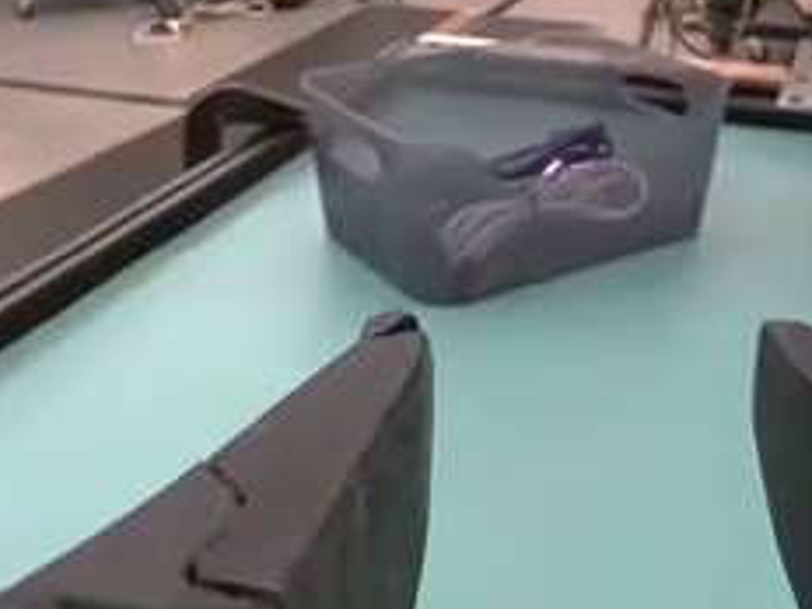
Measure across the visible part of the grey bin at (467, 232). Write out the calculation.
Physical size: about 20.4 cm
Edge pixels: (320, 180), (712, 161)
Size in pixels = sqrt((712 - 320)^2 + (180 - 161)^2) = 392 px
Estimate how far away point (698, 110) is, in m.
0.578
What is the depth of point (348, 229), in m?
0.585
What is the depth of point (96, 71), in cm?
325.6
